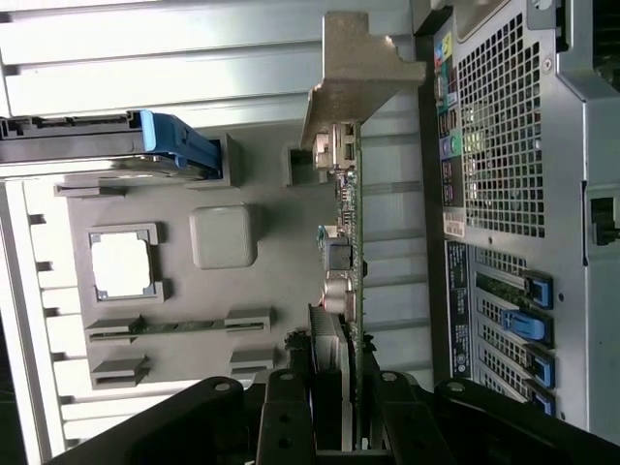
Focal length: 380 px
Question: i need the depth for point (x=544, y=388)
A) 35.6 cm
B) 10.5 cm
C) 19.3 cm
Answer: C

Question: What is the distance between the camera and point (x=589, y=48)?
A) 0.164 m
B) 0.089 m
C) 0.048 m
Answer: A

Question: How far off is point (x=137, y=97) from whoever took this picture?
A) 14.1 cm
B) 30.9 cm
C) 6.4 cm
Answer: B

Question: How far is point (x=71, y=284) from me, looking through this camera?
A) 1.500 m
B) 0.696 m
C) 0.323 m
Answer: C

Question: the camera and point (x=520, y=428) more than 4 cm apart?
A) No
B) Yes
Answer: B

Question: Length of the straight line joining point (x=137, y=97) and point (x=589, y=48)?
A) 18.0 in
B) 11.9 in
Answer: B

